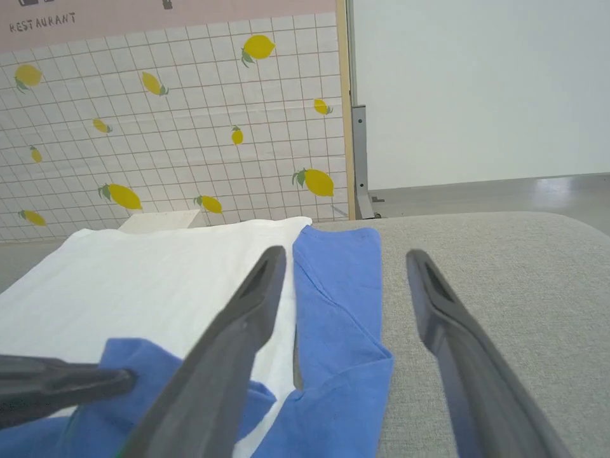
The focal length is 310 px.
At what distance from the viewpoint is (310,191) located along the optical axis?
37.07 inches

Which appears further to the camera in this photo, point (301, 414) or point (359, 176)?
point (359, 176)

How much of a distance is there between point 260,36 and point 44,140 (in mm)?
685

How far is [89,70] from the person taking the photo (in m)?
0.810

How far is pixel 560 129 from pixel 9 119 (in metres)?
1.651

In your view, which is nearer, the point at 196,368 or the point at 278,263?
the point at 196,368

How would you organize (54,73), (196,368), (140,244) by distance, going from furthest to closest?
(54,73) → (140,244) → (196,368)

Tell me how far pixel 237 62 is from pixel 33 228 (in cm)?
91.5

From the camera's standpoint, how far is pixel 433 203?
1.135m

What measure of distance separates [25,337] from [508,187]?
1311 mm

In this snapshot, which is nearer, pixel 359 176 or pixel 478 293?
pixel 478 293

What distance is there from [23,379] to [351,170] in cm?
83.5

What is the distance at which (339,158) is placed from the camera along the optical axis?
34.49 inches

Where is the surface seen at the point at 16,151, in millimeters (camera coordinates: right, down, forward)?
(-831, -224, 950)

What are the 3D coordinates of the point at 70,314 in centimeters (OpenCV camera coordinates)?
(-23.0, 8.5, 32.5)

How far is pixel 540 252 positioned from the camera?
32.2 cm

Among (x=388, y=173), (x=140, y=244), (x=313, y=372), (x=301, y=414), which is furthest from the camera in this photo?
(x=388, y=173)

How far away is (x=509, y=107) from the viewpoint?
918 mm

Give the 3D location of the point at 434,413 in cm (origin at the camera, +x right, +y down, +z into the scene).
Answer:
(8.5, 12.1, 19.7)

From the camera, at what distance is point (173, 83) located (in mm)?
810

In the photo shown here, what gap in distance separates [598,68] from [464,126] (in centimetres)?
42.2

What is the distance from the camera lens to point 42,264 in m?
0.420

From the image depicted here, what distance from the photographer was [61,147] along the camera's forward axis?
932 mm
